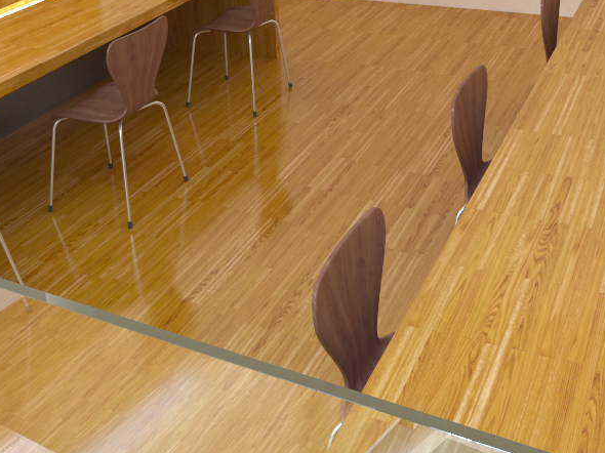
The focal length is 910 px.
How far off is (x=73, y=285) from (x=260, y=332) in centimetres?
69

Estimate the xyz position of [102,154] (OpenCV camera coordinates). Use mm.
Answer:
(-864, -312, 3889)

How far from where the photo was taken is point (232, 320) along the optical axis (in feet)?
9.16

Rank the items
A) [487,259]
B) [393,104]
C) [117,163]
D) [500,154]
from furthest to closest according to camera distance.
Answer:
1. [393,104]
2. [117,163]
3. [500,154]
4. [487,259]

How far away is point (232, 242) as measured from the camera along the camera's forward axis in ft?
10.5

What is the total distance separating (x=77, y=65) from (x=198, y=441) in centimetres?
336

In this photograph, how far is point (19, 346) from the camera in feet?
5.25

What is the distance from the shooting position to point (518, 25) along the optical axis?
17.6 ft

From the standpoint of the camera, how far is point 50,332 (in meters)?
1.54

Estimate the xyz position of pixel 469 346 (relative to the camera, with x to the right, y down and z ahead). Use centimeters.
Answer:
(30, 22, 165)

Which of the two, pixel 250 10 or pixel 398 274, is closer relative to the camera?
pixel 398 274

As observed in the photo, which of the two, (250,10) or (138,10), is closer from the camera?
(138,10)

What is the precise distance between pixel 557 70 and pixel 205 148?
1603 millimetres

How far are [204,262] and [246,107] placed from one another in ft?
4.66

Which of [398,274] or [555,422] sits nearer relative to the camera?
[555,422]

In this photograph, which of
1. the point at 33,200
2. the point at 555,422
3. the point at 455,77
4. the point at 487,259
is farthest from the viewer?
the point at 455,77

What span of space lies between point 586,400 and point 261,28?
369cm

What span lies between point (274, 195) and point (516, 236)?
1.63 m

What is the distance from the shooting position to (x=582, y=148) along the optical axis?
93.9 inches

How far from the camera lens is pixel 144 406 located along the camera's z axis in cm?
151

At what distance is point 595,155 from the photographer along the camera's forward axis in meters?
2.35

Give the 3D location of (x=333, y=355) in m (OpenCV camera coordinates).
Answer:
(0.06, 0.25, 1.77)

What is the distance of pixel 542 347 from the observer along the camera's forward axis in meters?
1.65
